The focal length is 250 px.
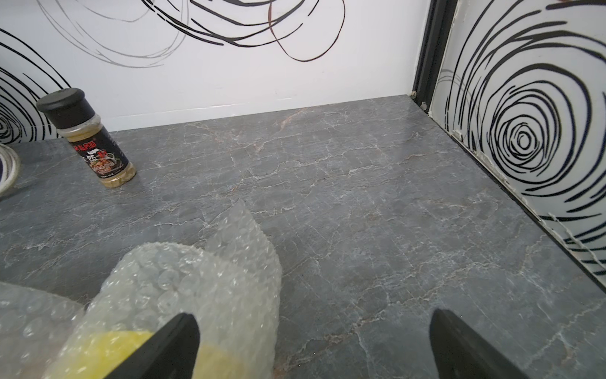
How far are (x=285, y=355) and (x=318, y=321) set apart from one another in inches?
1.21

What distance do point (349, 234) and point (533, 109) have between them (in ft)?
0.84

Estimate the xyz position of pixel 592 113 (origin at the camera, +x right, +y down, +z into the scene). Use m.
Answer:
(0.269, -0.066, 0.216)

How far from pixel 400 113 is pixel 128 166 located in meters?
0.40

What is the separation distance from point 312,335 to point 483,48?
399 mm

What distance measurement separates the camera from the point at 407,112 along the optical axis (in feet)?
1.30

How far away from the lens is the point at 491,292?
192 millimetres

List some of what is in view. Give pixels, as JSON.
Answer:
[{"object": "yellow glass", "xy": [119, 348]}]

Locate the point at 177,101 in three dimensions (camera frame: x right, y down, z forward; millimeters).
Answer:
(-224, -147, 454)

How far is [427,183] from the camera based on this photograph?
0.928 feet

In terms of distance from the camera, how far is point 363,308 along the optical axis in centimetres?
19.3

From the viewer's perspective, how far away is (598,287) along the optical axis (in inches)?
7.29

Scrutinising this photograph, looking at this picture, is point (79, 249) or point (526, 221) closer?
point (526, 221)

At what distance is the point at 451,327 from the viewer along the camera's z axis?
0.268 ft

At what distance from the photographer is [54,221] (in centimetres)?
29.3

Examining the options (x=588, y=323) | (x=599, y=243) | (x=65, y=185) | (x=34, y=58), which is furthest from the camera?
(x=34, y=58)

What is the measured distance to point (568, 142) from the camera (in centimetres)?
24.1

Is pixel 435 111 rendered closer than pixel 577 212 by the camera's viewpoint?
No
